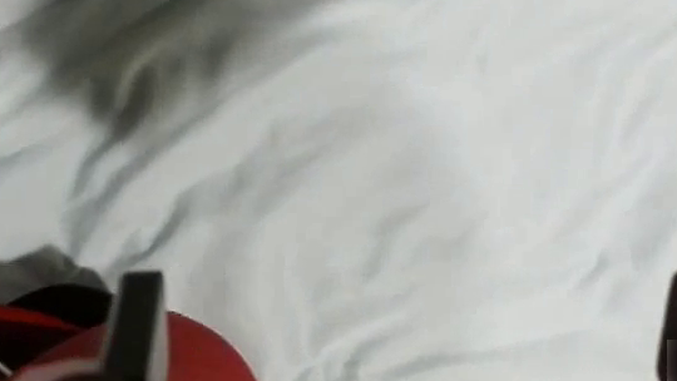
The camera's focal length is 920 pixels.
The spot at [386, 184] — depth?
[A] 500 millimetres
[B] 271 millimetres
A
The spot at [3, 83] — depth?
[A] 271 millimetres
[B] 161 millimetres
[C] 458 millimetres
C
The spot at [217, 216] — depth?
[A] 228 millimetres
[B] 485 millimetres
B
The spot at [390, 15] — depth?
[A] 1455 millimetres
[B] 486 millimetres
[C] 841 millimetres
[D] 2517 millimetres
B
The spot at [464, 26] — depth?
[A] 495 millimetres
[B] 278 millimetres
A
The spot at [115, 21] — depth?
[A] 1561 millimetres
[B] 462 millimetres
[C] 2869 millimetres
[D] 850 millimetres
B
What is the distance between the camera and the spot at [10, 316]?
[A] 174 millimetres
[B] 470 millimetres
[C] 286 millimetres
B
Give me the direct distance from the spot at [115, 21] to the spot at [390, 15].
[A] 676 millimetres
[B] 1476 millimetres
[C] 310 millimetres
[D] 142 millimetres
D
